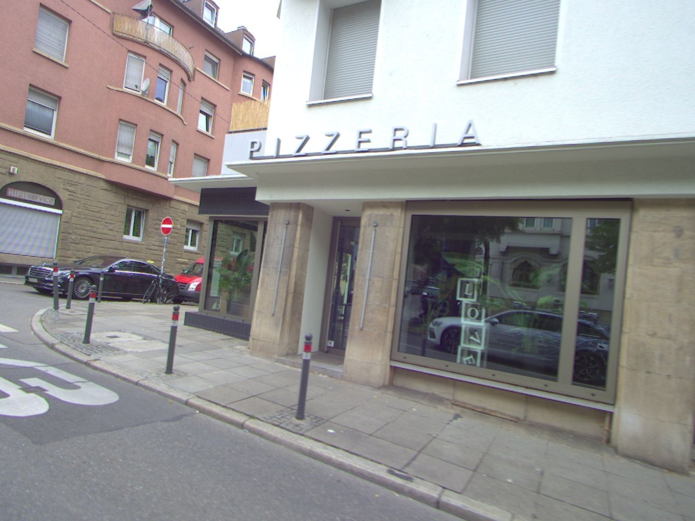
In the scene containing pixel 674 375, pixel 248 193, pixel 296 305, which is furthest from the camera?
pixel 248 193

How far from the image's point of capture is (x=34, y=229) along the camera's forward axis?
17.4m

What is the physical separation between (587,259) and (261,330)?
484 centimetres

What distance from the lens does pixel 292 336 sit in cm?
712

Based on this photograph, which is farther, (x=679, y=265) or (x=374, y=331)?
(x=374, y=331)

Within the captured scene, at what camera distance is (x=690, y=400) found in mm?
4575

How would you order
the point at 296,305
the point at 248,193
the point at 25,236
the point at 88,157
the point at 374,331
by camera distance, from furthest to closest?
the point at 88,157 → the point at 25,236 → the point at 248,193 → the point at 296,305 → the point at 374,331

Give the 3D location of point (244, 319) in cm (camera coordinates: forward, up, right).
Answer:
(855, -116, -210)

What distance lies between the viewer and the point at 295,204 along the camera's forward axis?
7.23 metres

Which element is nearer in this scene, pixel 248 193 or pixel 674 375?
pixel 674 375

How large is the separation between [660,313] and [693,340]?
1.21ft

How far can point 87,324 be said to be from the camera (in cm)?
791

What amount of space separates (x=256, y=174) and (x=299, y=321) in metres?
2.58

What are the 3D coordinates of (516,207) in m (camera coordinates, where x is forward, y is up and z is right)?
(5.70, 0.65, 2.18)

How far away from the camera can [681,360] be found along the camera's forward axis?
15.3 ft

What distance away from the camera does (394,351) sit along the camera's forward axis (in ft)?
20.4

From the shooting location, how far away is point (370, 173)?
21.3ft

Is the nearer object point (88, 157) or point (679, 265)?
point (679, 265)

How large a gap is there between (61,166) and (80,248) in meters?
3.54

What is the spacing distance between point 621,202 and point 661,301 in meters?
1.14

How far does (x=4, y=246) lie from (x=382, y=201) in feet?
57.2

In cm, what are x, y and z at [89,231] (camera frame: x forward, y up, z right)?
(1926, 131, -1196)

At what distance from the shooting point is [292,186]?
7158mm
